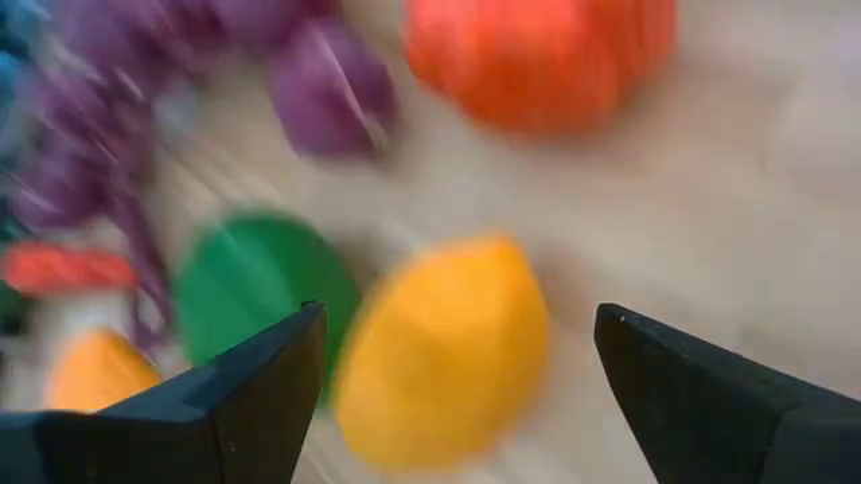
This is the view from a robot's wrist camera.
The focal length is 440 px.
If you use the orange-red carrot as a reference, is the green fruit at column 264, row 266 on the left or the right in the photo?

Right

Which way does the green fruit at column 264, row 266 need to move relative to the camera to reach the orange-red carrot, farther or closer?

Farther

